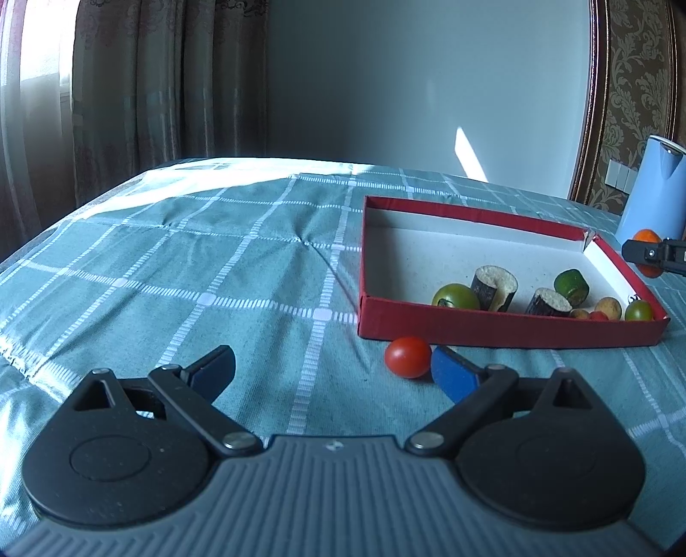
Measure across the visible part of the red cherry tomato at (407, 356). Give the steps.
Physical span ≈ 2.3 cm
Edge pixels: (407, 336), (407, 378)
Span in the image = 378 − 336 = 42 px
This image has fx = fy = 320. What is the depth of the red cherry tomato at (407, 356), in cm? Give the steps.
Depth = focal length × physical span ÷ span in the image = 320 × 2.3 ÷ 42 = 17.5 cm
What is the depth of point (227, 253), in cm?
28.1
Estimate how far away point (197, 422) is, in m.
0.065
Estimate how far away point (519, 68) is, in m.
0.765
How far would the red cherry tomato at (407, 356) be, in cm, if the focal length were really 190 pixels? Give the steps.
Depth = focal length × physical span ÷ span in the image = 190 × 2.3 ÷ 42 = 10.4 cm
